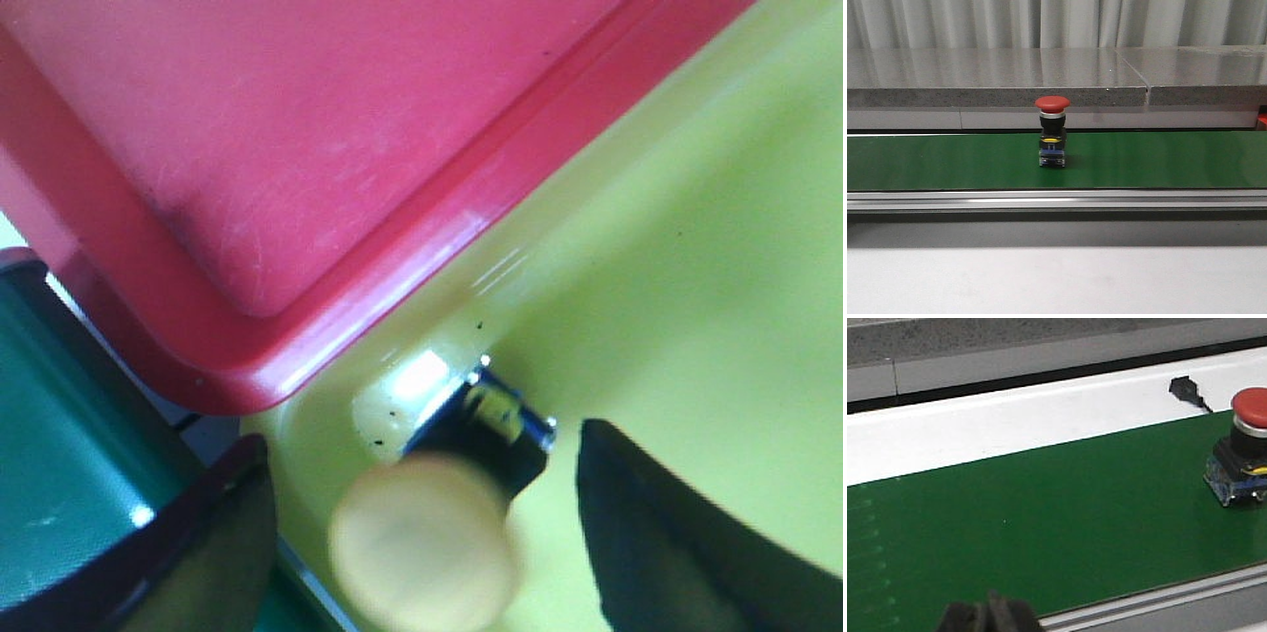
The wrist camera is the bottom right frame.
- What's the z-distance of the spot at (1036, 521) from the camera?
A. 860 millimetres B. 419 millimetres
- B. 419 millimetres
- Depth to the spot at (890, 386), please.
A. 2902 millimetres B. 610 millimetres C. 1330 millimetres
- B. 610 millimetres
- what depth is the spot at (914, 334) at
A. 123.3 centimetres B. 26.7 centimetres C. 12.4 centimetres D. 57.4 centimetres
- D. 57.4 centimetres
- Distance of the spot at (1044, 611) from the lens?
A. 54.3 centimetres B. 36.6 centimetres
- B. 36.6 centimetres
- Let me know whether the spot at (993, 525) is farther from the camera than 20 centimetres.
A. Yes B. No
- A. Yes
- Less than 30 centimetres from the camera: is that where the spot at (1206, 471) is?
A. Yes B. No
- B. No
